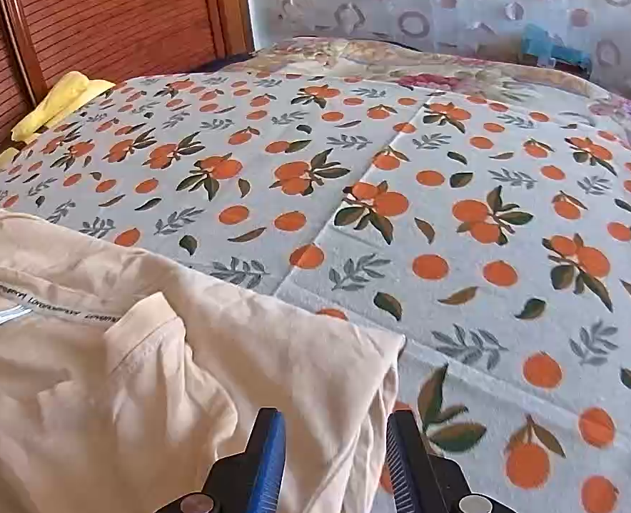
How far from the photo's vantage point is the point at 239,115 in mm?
464

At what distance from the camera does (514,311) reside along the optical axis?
0.236 metres

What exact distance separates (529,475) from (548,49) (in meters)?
1.947

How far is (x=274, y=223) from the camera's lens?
319 millimetres

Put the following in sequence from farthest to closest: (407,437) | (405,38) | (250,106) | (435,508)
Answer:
1. (405,38)
2. (250,106)
3. (407,437)
4. (435,508)

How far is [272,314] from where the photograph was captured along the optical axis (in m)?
0.222

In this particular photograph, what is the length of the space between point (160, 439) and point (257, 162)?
266 millimetres

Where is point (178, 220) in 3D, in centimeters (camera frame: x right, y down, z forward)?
(-10.4, -2.9, 33.4)

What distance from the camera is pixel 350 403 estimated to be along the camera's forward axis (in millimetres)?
179

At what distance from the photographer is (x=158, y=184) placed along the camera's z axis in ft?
1.243

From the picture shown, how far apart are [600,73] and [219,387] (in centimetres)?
208.2

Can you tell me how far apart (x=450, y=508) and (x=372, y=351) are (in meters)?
0.126

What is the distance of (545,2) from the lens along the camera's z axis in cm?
153.8

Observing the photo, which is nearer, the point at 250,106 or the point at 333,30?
the point at 250,106

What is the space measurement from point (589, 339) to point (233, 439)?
0.195m

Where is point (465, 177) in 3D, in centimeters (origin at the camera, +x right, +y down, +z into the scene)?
(11.7, -6.5, 33.9)

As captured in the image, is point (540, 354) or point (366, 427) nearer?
point (366, 427)

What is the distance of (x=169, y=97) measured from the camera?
54.5 cm

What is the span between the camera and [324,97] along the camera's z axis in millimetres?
477

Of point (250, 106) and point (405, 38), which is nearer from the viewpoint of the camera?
point (250, 106)

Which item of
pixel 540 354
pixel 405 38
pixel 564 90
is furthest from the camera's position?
pixel 405 38

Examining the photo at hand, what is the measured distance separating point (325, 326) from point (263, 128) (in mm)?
281

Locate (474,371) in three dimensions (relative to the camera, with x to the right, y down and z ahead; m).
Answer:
(0.080, 0.057, 0.211)
